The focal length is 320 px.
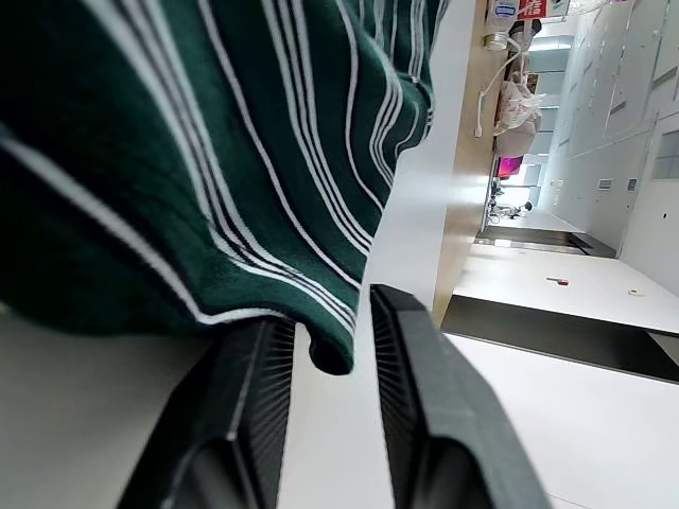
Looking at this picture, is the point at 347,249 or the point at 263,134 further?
the point at 347,249

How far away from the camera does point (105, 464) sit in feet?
0.225

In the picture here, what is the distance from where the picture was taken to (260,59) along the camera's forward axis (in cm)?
7.0

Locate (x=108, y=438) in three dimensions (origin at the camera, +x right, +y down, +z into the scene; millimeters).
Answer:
(-48, 35, 68)

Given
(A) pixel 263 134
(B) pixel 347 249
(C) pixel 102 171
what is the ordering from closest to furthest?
(C) pixel 102 171 < (A) pixel 263 134 < (B) pixel 347 249

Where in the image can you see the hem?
(319,338)

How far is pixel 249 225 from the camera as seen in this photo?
7.7 cm

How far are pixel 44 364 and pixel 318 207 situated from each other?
0.233 ft

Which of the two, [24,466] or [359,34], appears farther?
[359,34]

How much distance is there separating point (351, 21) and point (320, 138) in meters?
0.029

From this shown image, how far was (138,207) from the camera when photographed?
0.057m

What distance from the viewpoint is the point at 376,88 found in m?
0.102

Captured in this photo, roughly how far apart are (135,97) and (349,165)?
0.067 meters

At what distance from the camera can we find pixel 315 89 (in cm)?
8.5

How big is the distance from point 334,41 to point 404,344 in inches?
3.01

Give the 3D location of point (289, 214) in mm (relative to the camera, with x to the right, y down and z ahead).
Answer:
(-13, -16, 86)

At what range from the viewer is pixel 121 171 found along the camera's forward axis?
54 mm

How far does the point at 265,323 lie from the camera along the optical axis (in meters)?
0.076
